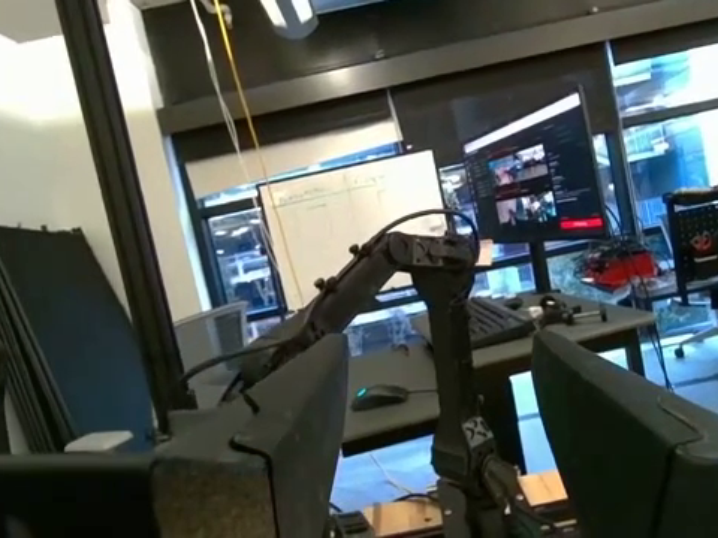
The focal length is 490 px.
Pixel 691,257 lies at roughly 194.1cm from the camera.
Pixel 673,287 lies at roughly 210.4cm from the camera.
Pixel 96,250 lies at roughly 346.4cm from the camera.
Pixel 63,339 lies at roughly 289.4cm from the camera.
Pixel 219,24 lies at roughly 350.1cm from the camera.
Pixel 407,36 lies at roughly 338.8cm from the camera.
